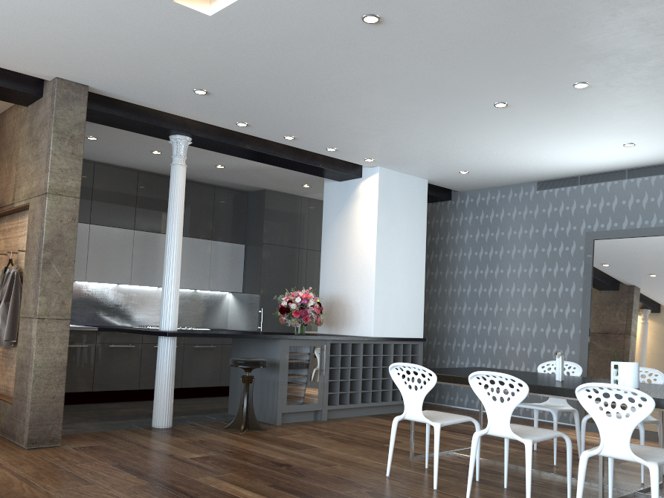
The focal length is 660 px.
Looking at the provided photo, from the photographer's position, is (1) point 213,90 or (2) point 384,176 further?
(2) point 384,176

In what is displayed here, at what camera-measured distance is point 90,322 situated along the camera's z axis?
858cm

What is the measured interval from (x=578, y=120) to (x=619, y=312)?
102 inches

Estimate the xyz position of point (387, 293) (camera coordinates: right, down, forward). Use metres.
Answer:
(0.68, 0.55, 8.01)

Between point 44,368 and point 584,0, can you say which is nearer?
point 584,0

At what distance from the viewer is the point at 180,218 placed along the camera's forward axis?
6.59m

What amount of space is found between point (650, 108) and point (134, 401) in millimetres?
6487

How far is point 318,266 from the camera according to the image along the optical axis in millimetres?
10291

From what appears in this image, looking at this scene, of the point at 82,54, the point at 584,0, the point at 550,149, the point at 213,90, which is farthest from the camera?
the point at 550,149

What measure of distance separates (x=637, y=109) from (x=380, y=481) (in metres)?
3.74

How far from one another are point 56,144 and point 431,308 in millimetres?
5787

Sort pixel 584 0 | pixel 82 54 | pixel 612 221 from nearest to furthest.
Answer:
1. pixel 584 0
2. pixel 82 54
3. pixel 612 221

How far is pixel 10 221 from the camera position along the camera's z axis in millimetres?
6276

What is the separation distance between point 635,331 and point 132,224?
20.5 ft

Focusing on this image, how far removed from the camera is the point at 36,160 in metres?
5.58

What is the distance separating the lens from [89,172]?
8.30 m

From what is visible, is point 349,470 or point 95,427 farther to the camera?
point 95,427

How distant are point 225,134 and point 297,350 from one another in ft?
7.88

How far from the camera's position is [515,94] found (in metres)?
5.38

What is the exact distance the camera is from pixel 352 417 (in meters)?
7.63

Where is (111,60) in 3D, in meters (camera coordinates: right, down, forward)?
(-1.67, -1.43, 5.01)

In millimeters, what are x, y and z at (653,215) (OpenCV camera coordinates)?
(3568, -365, 7361)

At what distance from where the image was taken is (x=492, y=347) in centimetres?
868
